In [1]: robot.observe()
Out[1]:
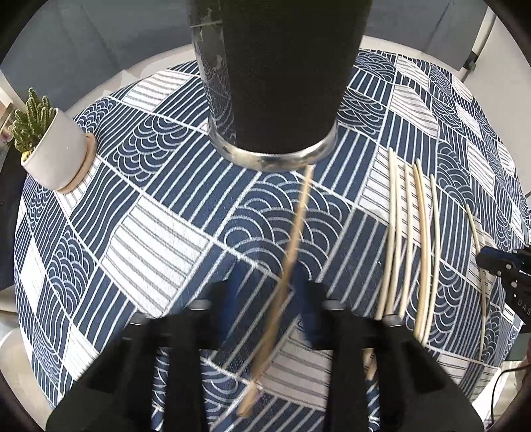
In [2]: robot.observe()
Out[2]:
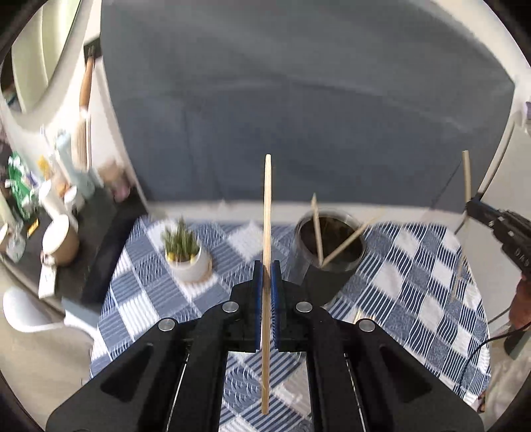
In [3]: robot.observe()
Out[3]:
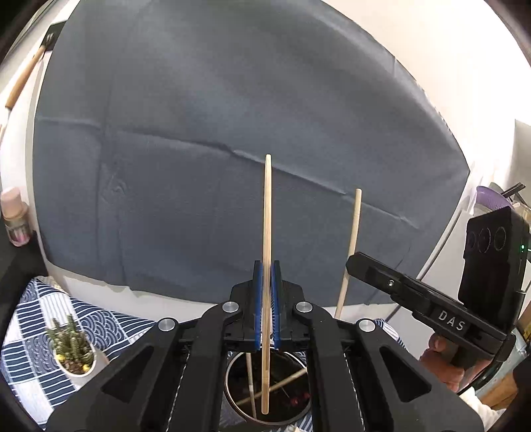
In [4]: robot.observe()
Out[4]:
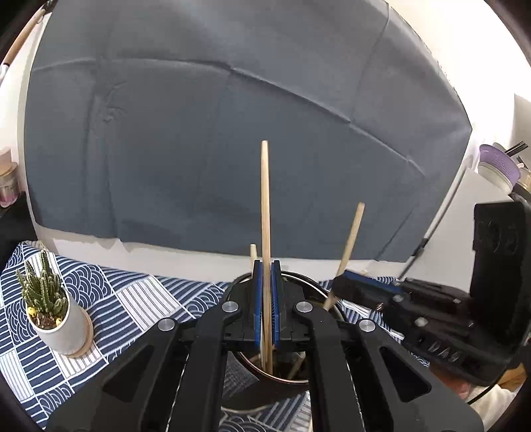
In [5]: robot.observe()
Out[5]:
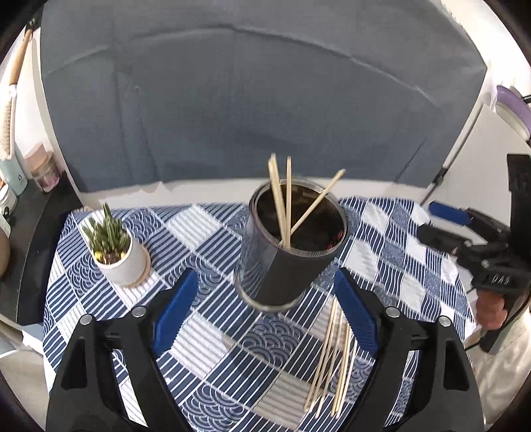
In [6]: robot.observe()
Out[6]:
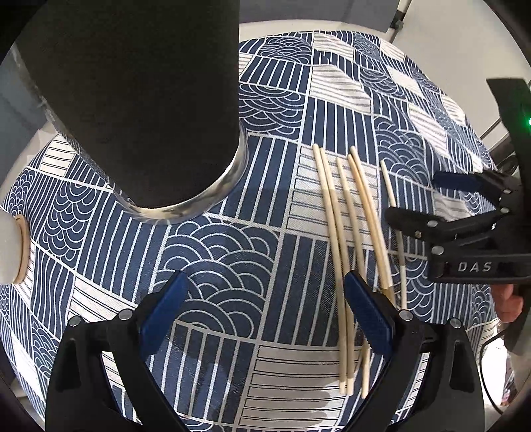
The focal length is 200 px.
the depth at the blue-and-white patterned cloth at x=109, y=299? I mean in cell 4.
Somewhere near 213 mm.
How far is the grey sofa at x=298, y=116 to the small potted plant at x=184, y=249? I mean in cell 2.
It comes to 323 mm.
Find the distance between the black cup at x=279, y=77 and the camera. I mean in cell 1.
The camera is 83 mm from the black cup at x=279, y=77.
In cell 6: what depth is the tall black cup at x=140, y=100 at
51 mm, roughly.
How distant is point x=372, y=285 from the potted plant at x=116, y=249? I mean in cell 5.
They're about 426 mm apart.
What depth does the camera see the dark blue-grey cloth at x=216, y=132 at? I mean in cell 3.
That's 248 mm.
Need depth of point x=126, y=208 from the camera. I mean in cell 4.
About 278 mm from the camera.
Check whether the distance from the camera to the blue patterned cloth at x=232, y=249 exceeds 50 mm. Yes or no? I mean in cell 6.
Yes.
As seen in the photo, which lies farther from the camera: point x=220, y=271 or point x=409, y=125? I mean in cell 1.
Point x=409, y=125, I'd say.
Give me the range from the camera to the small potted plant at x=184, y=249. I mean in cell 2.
Maybe 328 mm.
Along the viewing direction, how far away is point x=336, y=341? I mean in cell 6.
The depth is 110 mm.
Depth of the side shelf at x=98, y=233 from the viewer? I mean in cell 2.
About 364 mm.
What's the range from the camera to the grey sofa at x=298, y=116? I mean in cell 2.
The camera is 359 mm from the grey sofa at x=298, y=116.
